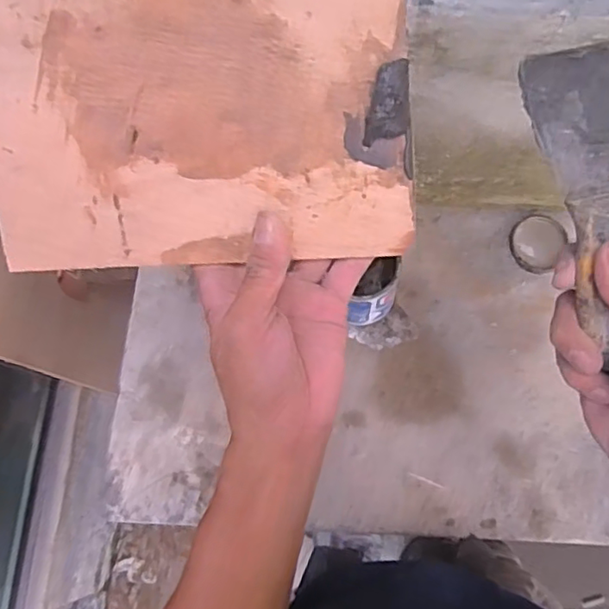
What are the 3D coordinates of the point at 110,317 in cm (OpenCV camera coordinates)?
(-42.0, 2.9, 131.8)

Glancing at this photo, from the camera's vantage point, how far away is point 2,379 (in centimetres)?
170.7

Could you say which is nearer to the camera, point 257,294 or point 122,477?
point 257,294

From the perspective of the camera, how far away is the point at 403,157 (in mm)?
327

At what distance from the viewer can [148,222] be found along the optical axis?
0.34 m

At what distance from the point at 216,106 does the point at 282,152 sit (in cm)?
4.3

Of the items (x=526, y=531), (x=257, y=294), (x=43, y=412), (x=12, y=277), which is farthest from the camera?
(x=43, y=412)

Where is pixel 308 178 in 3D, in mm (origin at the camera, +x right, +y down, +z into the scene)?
(3, -71, 332)

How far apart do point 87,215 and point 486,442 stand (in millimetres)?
624

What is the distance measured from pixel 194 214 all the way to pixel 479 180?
0.58m

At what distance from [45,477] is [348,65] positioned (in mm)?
1125

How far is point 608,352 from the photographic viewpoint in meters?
0.32

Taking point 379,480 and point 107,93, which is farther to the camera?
point 379,480

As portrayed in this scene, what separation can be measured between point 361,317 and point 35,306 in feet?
2.03

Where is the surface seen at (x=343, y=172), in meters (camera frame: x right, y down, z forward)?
(0.023, -0.075, 0.330)

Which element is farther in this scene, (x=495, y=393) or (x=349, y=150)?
(x=495, y=393)

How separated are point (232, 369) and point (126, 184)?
12.0 cm

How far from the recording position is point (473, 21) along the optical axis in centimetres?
52.4

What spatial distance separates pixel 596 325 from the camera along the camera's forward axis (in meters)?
0.32

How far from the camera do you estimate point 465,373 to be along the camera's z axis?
817mm

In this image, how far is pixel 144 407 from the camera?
0.84m

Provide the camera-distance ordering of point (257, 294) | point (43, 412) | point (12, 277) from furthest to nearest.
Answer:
point (43, 412) → point (12, 277) → point (257, 294)

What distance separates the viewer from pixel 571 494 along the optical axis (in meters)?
0.77
